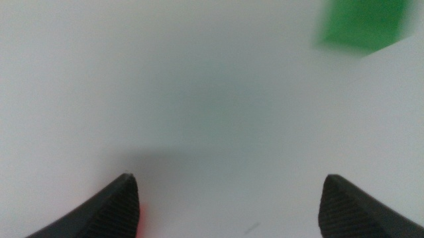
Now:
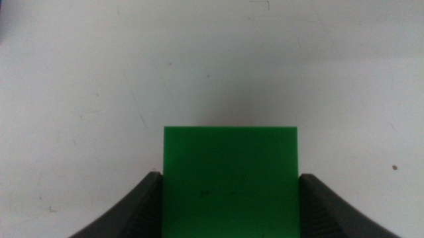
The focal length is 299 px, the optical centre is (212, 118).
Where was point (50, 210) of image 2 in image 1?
out of view
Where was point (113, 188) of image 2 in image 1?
[23, 229]
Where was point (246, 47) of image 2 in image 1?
[136, 117]
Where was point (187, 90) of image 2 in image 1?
[83, 153]
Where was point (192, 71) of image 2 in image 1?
[88, 136]
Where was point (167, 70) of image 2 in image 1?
[67, 136]
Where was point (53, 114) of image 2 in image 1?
out of view
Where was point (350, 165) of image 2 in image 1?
[214, 215]
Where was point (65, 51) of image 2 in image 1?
out of view
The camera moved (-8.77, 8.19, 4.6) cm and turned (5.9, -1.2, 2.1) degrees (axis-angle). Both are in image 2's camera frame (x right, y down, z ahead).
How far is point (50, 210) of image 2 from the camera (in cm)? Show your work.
Match in image 1: out of view, so can't triangulate
Depth ≈ 21.1 cm
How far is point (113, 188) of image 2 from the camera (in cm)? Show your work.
Match in image 1: (23, 229)
Lens distortion: small
Corrected for the turn = (23, 229) rotated by (-5.9, 1.2, -2.1) degrees = (28, 271)
Disparity in x = 28 − 113 = -85 px
Pixels from centre = 28 − 212 = -184 px
Depth = (focal length × move right − pixels from centre × move ahead) ÷ disparity = (299 × (-8.77) − (-184) × 4.6) ÷ (-85) = (-2622.23 − (-846.4)) ÷ (-85) = -1775.83 ÷ (-85) = 20.9 cm
